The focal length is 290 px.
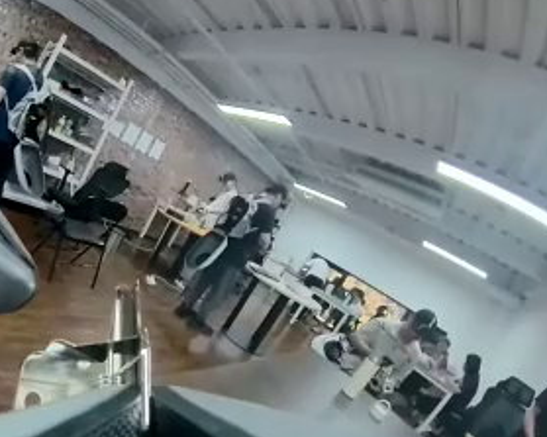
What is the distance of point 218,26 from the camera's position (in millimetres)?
3275

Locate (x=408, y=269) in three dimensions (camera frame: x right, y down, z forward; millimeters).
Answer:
(2532, 887, 5709)

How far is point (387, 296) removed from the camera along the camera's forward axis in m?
5.74

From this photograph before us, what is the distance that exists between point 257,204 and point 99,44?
301.9 cm

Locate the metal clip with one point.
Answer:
[126, 357]

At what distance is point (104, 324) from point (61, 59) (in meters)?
2.97

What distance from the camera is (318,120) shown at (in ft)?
15.09

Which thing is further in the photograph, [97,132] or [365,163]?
[365,163]

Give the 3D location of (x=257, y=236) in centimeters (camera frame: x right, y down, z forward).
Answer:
(-13.7, 15.9, 275.4)

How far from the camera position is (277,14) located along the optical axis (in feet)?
9.03

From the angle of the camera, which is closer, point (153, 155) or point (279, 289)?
point (279, 289)

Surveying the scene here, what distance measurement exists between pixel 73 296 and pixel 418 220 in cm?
565.5

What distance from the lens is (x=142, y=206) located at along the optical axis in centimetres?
476.8

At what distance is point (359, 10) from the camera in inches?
90.44

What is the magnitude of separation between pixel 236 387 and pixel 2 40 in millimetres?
4004

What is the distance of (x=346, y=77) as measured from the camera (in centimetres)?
340.5

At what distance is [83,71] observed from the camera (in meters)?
2.80

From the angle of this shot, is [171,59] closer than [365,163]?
Yes
